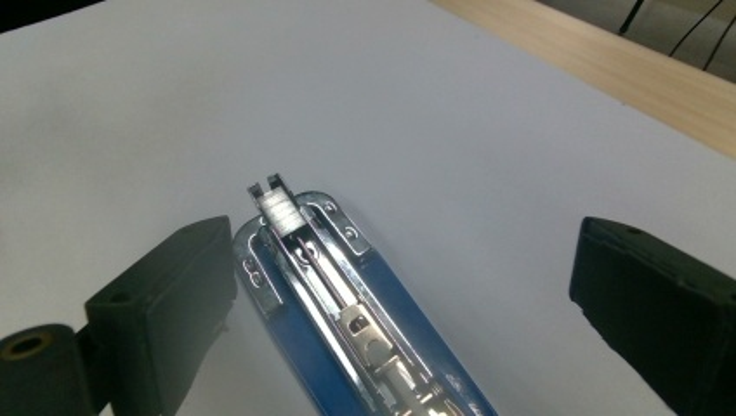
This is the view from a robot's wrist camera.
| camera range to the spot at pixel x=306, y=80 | 263mm |
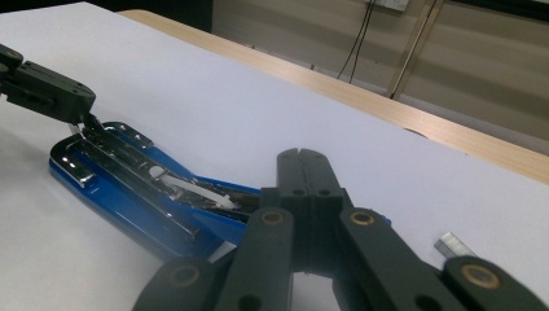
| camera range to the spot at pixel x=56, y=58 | 310mm |
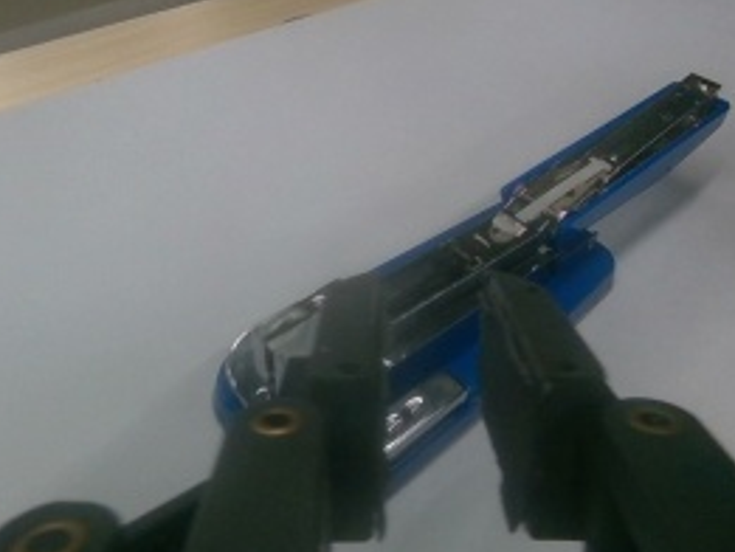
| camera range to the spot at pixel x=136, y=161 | 246mm |
